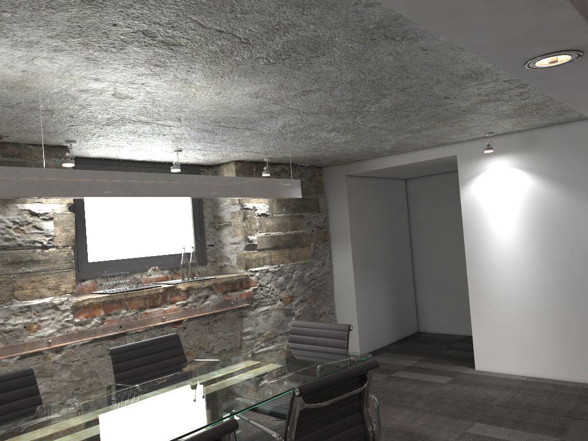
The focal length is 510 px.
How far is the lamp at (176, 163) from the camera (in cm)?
409.9
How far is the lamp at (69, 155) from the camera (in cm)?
344.2
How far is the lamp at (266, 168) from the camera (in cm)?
488.6
